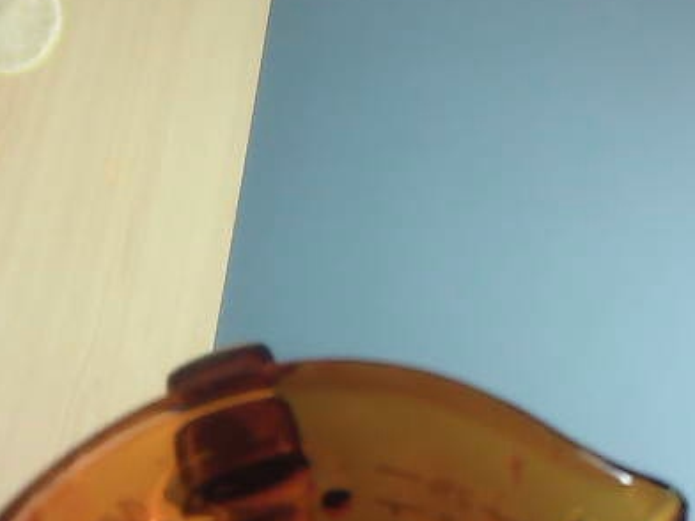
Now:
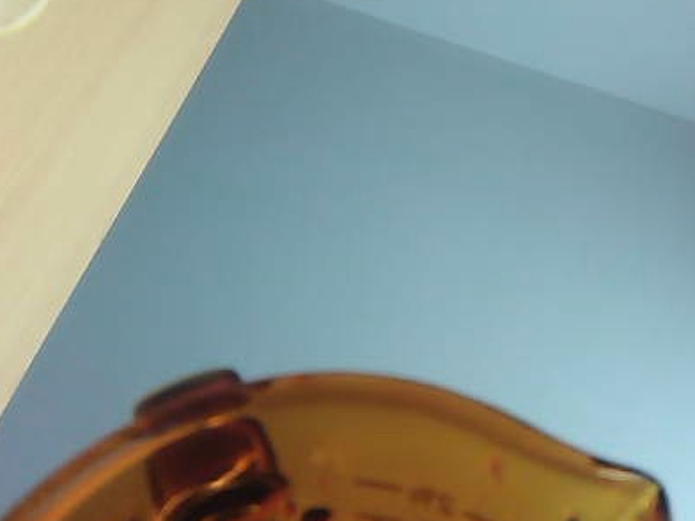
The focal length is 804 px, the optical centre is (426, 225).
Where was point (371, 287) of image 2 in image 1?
[507, 184]
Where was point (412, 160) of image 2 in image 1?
[506, 46]
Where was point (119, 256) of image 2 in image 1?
[269, 231]
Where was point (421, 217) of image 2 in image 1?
[533, 99]
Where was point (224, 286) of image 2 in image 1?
[370, 228]
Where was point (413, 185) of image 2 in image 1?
[516, 70]
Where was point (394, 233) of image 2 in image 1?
[512, 124]
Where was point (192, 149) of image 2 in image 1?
[298, 111]
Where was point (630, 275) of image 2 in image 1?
out of view
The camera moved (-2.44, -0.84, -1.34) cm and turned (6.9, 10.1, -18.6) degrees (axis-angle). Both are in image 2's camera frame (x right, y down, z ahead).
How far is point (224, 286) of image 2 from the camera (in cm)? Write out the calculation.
In image 1: (370, 228)
Lens distortion: small
Corrected for the turn = (370, 228) rotated by (-6.9, -10.1, 18.6) degrees = (212, 283)
Disparity in x = 212 - 224 = -12 px
Pixels from centre = 212 - 426 = -214 px
Depth = (focal length * move right - pixels from centre * move ahead) / disparity = (804 * (-2.44) - (-214) * (-1.34)) / (-12) = (-1961.76 - 286.76) / (-12) = -2248.52 / (-12) = 187.4 cm
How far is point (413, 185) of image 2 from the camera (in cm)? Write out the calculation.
In image 1: (516, 70)
Lens distortion: small
Corrected for the turn = (516, 70) rotated by (-6.9, -10.1, 18.6) degrees = (404, 181)
Disparity in x = 404 - 413 = -9 px, too small to triangulate
Depth by eye ≈ 215.6 cm
